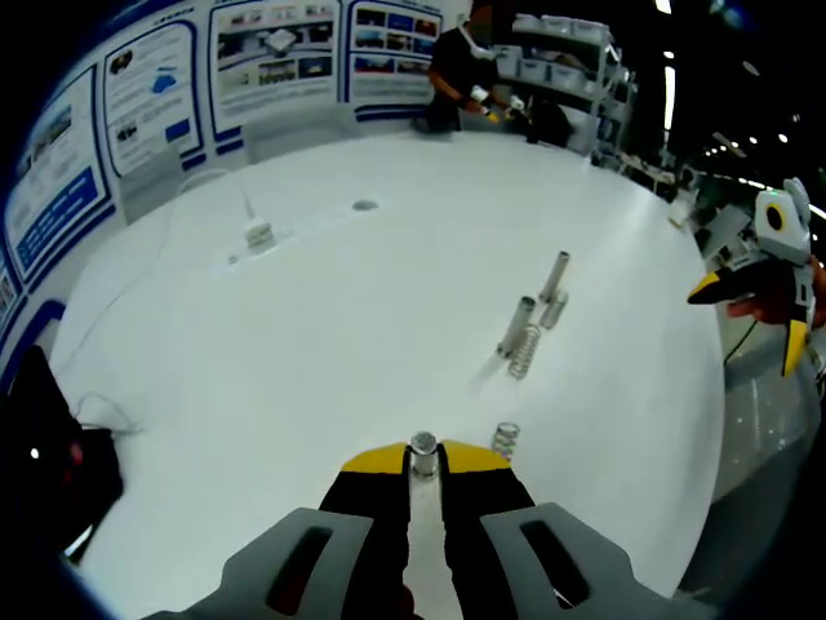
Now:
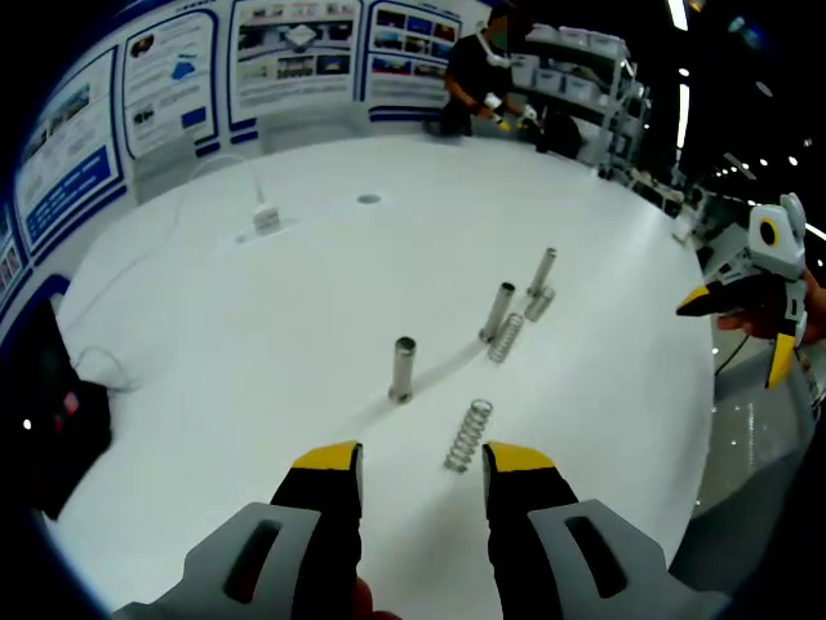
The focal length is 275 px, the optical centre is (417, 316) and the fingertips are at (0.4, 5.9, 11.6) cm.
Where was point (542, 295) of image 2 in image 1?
[556, 300]
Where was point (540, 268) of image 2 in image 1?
[552, 273]
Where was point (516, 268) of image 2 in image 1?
[525, 272]
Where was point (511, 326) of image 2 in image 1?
[528, 337]
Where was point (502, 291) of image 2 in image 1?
[522, 306]
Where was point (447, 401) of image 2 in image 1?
[470, 424]
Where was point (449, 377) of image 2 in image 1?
[471, 398]
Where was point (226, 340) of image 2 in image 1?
[228, 373]
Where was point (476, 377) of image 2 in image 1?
[498, 396]
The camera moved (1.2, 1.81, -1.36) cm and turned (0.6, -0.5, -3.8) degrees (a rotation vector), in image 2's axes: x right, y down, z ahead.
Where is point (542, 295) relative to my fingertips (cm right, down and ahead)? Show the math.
Match in image 1: (556, 300)
Lens distortion: too large to triangulate
Estimated depth ≈ 27.1 cm
Right of the camera ≈ 13.4 cm
Down from the camera ≈ -2.3 cm
Offset = (right, down, depth) - fingertips = (13.4, -2.3, 27.1) - (0.4, 5.9, 11.6) = (13.0, -8.2, 15.5) cm
Between the fingers? no
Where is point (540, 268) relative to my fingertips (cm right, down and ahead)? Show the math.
Match in image 1: (552, 273)
Lens distortion: too large to triangulate
Estimated depth ≈ 25.7 cm
Right of the camera ≈ 12.5 cm
Down from the camera ≈ -4.9 cm
Offset = (right, down, depth) - fingertips = (12.5, -4.9, 25.7) - (0.4, 5.9, 11.6) = (12.1, -10.8, 14.1) cm
Between the fingers? no
